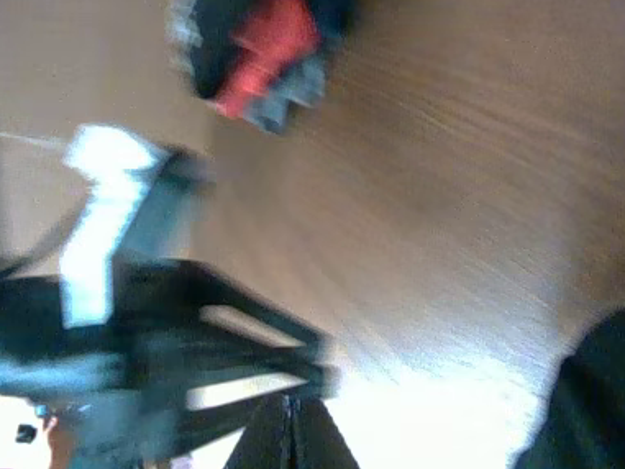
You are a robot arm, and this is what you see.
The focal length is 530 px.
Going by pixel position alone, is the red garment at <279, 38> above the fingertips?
Yes.
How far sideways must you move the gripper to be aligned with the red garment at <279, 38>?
12 mm left.
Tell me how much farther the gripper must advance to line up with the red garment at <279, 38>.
403 mm.
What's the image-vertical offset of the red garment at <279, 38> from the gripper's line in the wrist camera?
29 mm up.
